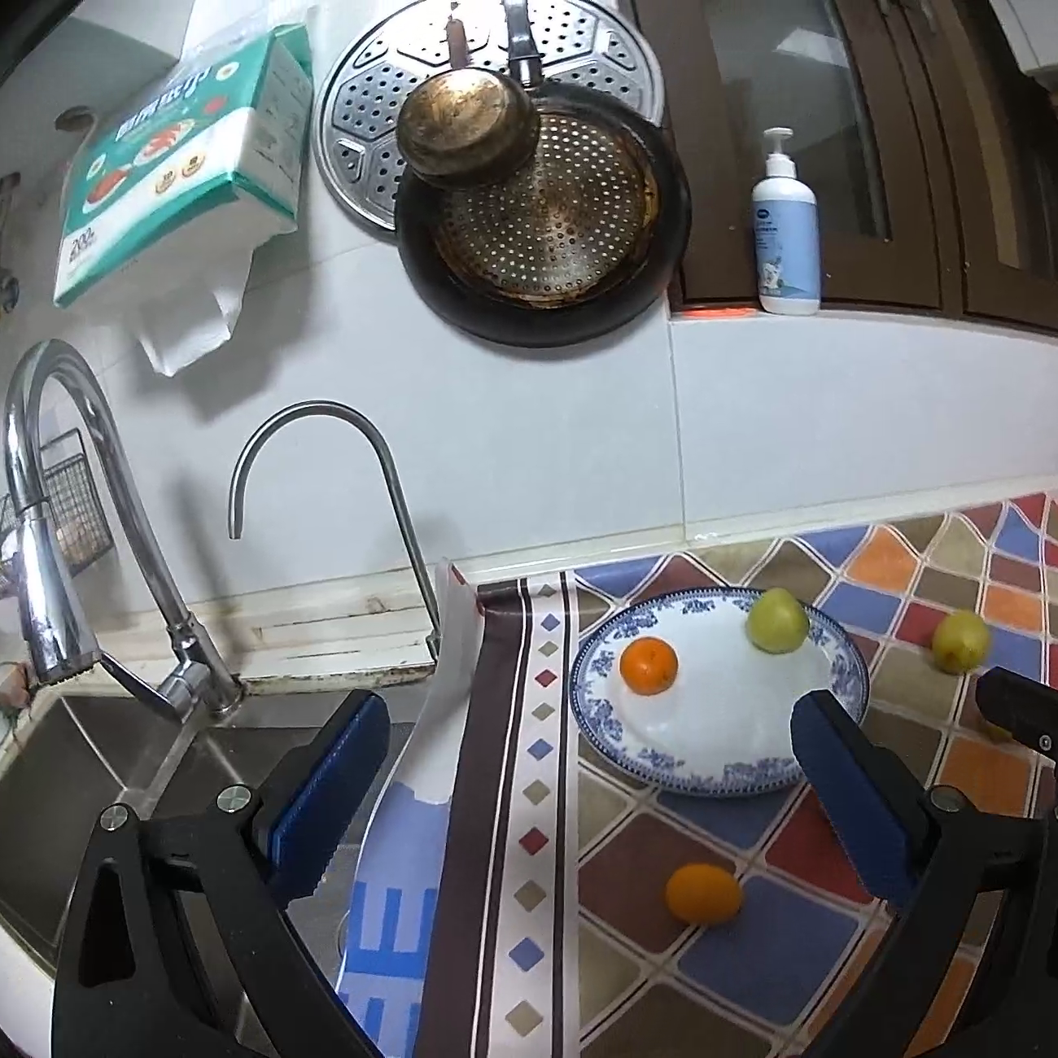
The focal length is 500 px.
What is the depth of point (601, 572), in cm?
44.6
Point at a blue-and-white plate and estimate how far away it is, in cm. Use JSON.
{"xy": [719, 721], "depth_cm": 31.8}
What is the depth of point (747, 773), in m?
0.266
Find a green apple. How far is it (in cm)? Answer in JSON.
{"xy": [775, 621], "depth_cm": 35.3}
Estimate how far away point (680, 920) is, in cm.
19.9
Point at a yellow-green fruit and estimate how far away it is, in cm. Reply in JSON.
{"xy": [962, 641], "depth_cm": 29.0}
